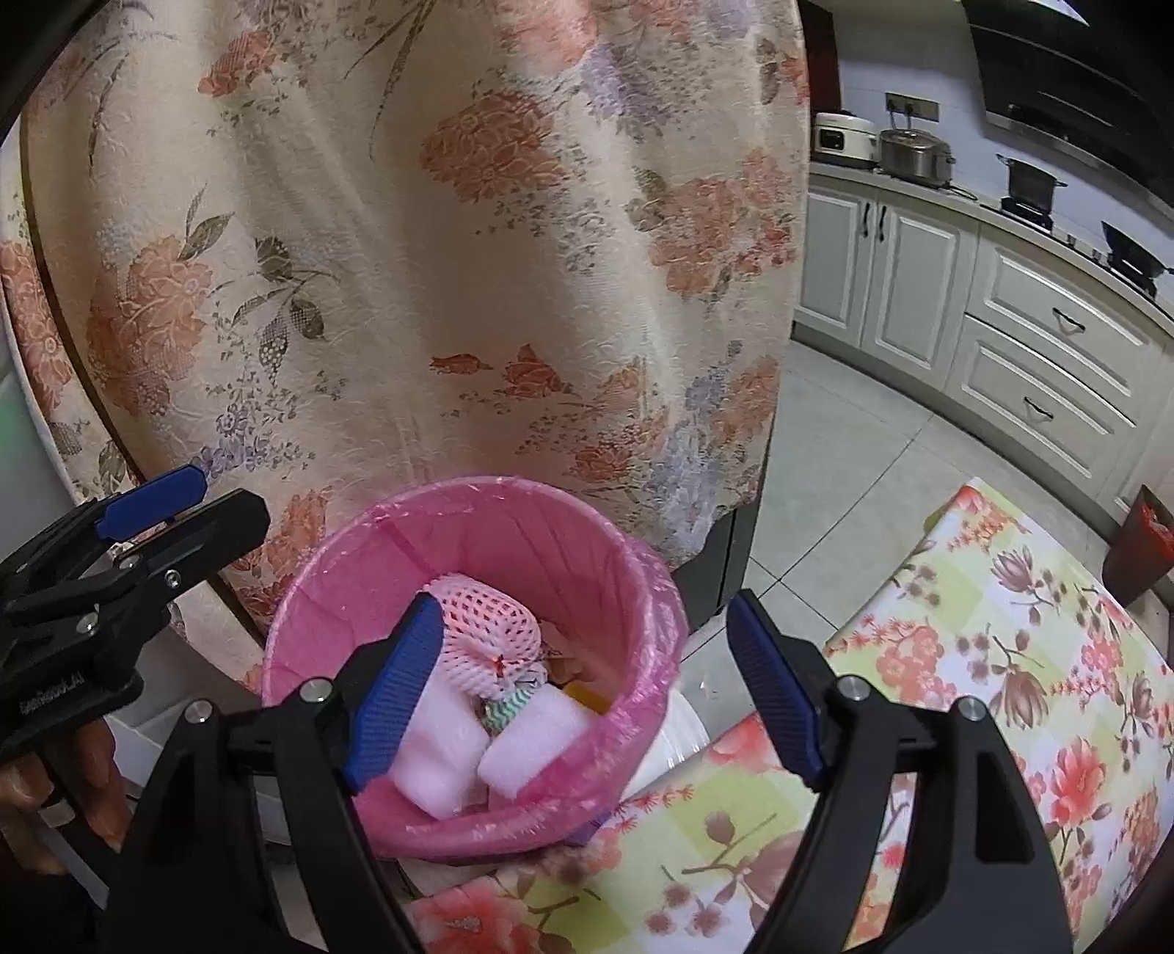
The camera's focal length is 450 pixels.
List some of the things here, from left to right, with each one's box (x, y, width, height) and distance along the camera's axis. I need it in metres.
1. pink trash bin: [262, 477, 426, 384], 0.271 m
2. white foam block: [388, 669, 101, 150], 0.238 m
3. pink foam fruit net: [426, 574, 116, 127], 0.283 m
4. white foam block: [478, 684, 121, 117], 0.237 m
5. white kitchen cabinet: [795, 184, 83, 163], 1.230 m
6. white kitchen cabinet: [861, 195, 116, 194], 1.016 m

